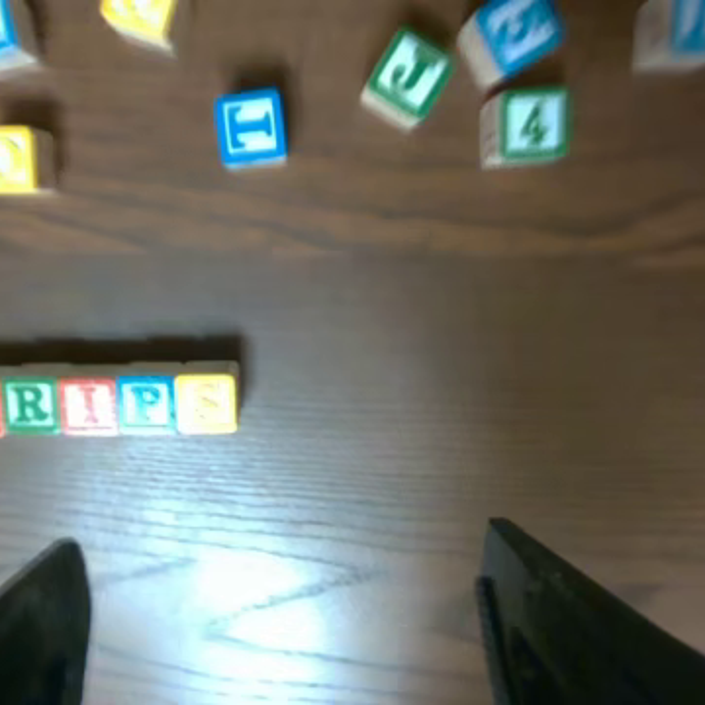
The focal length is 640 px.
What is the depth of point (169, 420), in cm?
32.4
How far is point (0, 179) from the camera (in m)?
0.302
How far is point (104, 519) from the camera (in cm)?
37.1
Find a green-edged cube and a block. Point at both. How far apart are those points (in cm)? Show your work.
Green-edged cube: at (527, 116), depth: about 28.4 cm
Block: at (410, 79), depth: about 28.3 cm
Difference across the image: about 5.5 cm
Depth difference = 28.4 - 28.3 = 0.1 cm
Distance = sqrt(difference across the image^2 + depth difference^2) = sqrt(5.5^2 + 0.1^2) = 5.5 cm
